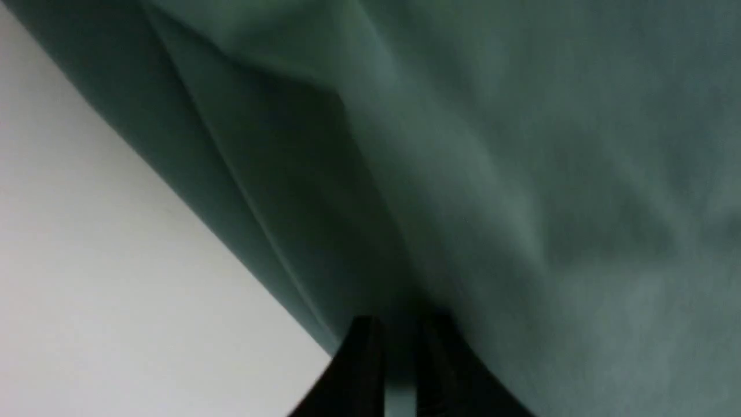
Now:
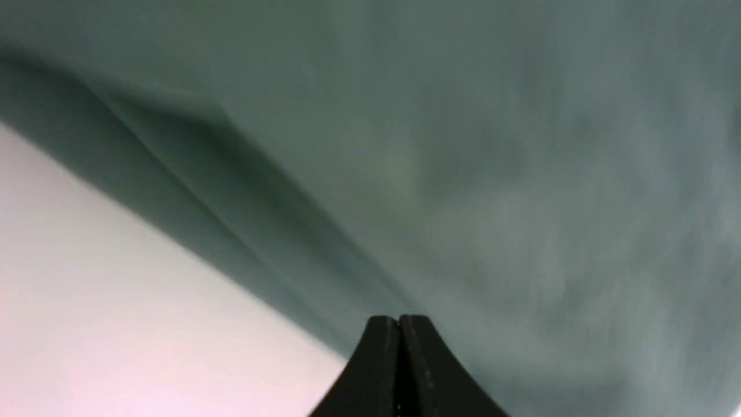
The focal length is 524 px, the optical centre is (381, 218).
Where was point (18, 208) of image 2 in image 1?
[4, 135]
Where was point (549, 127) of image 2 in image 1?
out of view
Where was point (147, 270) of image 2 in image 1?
[173, 246]
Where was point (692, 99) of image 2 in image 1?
out of view
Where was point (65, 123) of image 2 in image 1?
[98, 38]
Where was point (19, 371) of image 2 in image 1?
out of view
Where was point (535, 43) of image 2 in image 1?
out of view
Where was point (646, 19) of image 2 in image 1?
out of view
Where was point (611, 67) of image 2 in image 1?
out of view
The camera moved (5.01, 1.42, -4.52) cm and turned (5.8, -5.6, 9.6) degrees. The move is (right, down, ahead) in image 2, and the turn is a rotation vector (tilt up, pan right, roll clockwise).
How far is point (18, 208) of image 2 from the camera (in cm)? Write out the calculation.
Match in image 1: (4, 135)
Lens distortion: small
Without the rotation = (4, 135) rotated by (-5.8, 5.6, -9.6) degrees = (75, 247)
Disparity in x = 75 - 18 = 57 px
Pixels from centre = 75 - 381 = -306 px
Depth = (focal length * move right - pixels from centre * move ahead) / disparity = (524 * 5.01 - (-306) * (-4.52)) / 57 = (2625.24 - 1383.12) / 57 = 1242.12 / 57 = 21.8 cm
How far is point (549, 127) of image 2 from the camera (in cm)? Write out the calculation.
Match in image 1: out of view, so can't triangulate
Depth by eye ≈ 16.4 cm
